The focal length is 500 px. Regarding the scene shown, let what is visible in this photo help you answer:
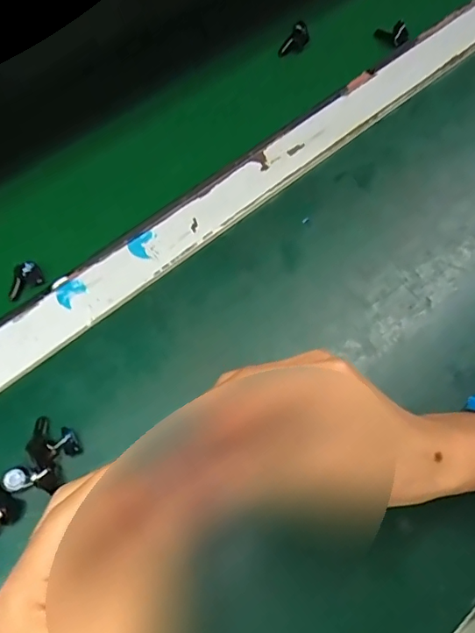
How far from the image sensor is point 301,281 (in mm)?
381

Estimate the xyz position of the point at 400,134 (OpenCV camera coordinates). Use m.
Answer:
(0.144, -0.162, 0.447)

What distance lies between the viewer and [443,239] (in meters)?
0.403

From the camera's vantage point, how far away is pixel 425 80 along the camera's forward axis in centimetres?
46.9

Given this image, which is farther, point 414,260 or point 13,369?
point 414,260

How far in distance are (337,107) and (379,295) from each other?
0.615 feet

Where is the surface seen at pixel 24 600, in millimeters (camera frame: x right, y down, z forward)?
(-87, 116, 207)

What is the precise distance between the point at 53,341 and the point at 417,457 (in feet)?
0.829

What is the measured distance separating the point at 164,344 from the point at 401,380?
170 mm

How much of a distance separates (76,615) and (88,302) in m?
0.215

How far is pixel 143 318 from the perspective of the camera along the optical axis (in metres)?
0.365

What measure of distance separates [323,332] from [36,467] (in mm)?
213

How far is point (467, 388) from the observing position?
1.165 ft

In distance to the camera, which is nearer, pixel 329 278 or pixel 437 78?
pixel 329 278

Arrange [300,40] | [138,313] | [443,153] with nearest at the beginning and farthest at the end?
[138,313] → [443,153] → [300,40]

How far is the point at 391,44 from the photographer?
49.3 cm

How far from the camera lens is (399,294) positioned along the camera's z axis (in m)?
0.384

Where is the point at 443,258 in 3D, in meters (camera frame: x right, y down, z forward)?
(0.162, -0.046, 0.396)

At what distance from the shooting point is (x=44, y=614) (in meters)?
0.206

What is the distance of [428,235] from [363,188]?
0.066m

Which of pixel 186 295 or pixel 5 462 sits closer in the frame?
pixel 5 462

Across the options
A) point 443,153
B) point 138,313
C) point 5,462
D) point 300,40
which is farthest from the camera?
point 300,40

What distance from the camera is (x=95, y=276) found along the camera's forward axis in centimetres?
38.2
